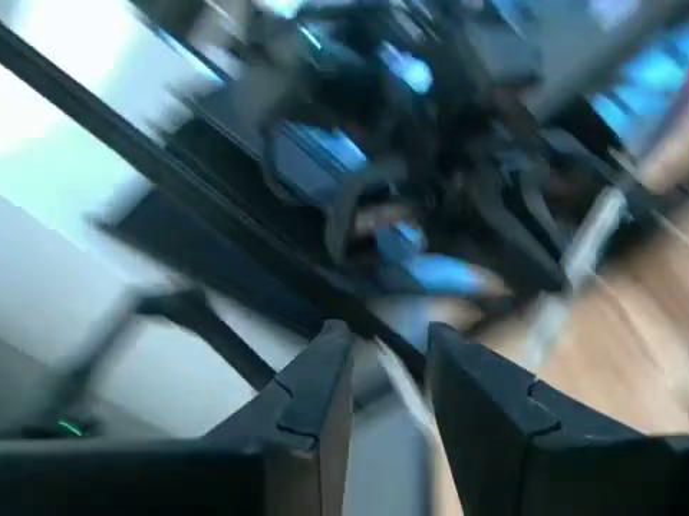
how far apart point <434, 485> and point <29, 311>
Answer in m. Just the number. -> 2.94
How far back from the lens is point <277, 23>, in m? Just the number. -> 0.26
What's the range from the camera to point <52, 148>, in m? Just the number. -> 2.64
